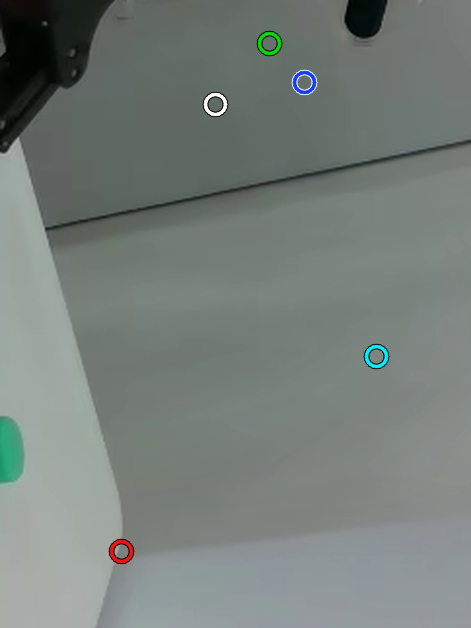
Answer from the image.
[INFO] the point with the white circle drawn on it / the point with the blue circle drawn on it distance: 0.15 metres
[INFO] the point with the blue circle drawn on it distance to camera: 1.82 metres
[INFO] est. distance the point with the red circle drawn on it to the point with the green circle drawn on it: 1.08 metres
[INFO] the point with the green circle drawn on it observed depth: 1.80 metres
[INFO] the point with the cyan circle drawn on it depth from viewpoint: 1.37 metres
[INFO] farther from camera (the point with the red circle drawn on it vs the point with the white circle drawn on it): the point with the white circle drawn on it
